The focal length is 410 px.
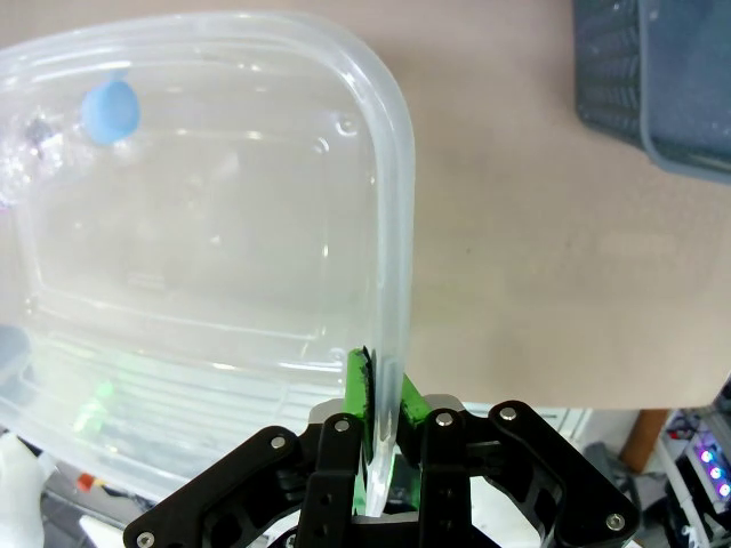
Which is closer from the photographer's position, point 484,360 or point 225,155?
point 225,155

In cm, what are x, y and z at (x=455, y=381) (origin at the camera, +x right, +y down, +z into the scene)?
(8.7, 9.7, 39.0)

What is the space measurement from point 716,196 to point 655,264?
0.314ft

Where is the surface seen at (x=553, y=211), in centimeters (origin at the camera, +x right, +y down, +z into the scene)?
(15.3, -5.7, 31.2)

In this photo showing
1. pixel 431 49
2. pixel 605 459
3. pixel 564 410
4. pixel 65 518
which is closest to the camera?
pixel 431 49

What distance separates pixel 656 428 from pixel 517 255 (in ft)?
5.65

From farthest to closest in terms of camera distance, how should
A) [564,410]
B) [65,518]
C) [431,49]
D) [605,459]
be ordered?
[65,518] → [605,459] → [564,410] → [431,49]

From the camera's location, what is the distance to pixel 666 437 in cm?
150.3

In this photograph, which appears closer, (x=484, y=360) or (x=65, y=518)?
(x=484, y=360)

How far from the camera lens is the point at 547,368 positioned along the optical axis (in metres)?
0.38

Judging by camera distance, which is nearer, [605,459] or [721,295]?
[721,295]

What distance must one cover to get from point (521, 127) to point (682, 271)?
8.55 inches

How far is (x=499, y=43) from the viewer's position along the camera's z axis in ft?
0.86

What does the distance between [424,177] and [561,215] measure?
0.12 m

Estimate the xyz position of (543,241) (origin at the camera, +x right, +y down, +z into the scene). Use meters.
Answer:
(0.148, -0.034, 0.324)

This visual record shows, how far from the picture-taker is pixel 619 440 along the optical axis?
59.21 inches

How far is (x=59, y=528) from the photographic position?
7.084 feet

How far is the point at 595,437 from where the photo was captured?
1.51 metres

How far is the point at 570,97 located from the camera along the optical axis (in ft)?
0.90

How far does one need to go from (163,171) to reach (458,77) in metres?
0.24

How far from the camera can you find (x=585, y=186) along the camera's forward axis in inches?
11.84

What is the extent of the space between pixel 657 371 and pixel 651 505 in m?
2.18

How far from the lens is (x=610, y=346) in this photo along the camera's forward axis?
358 mm
